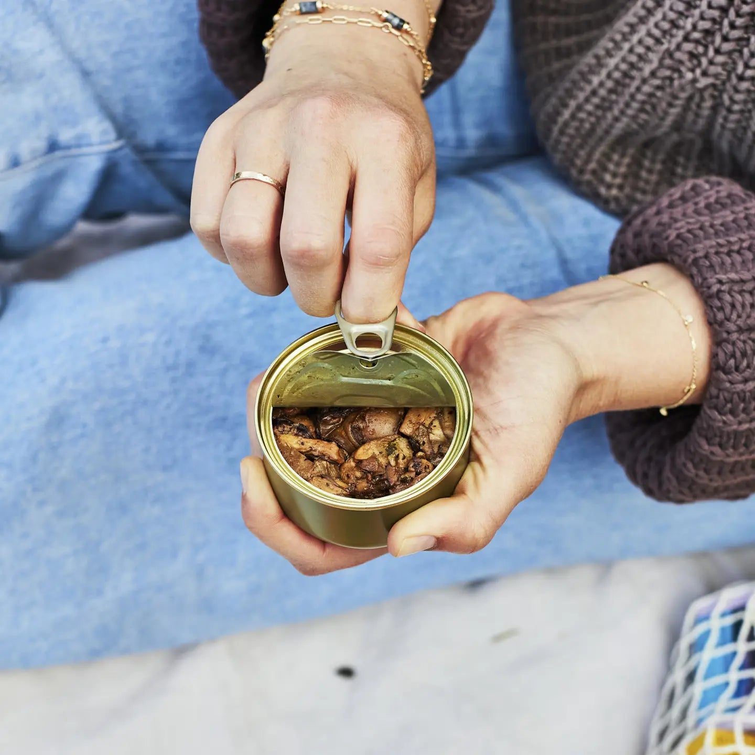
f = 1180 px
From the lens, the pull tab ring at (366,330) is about 41.3 centimetres away.
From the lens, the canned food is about 43.0 centimetres away.
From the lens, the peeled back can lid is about 43.2 centimetres away.
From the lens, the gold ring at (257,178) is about 40.8 centimetres away.
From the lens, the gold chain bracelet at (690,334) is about 50.3 centimetres away.
